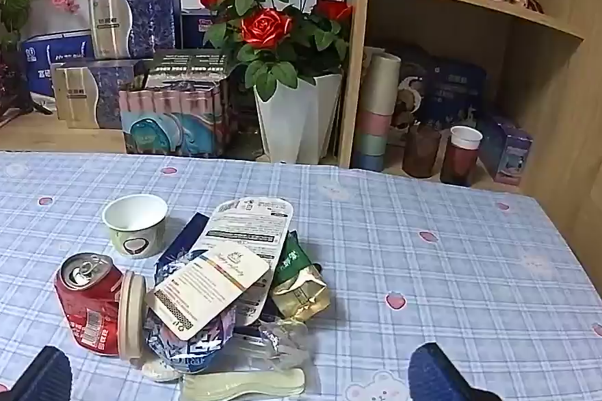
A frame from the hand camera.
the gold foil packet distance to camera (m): 0.429
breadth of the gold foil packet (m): 0.056
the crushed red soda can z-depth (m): 0.368
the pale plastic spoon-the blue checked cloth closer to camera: pale plastic spoon
